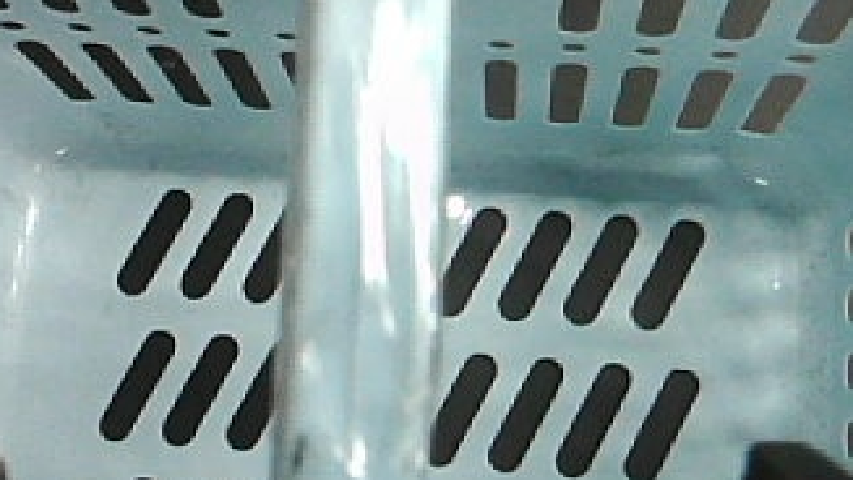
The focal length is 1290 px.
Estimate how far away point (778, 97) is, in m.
0.299
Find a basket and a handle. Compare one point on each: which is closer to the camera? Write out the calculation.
Basket: pixel (817, 113), depth ≈ 29.5 cm
Handle: pixel (366, 204), depth ≈ 11.0 cm
Depths: 11.0 < 29.5
Closer to the camera: handle
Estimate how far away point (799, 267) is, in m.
0.343
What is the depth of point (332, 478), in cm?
10.7
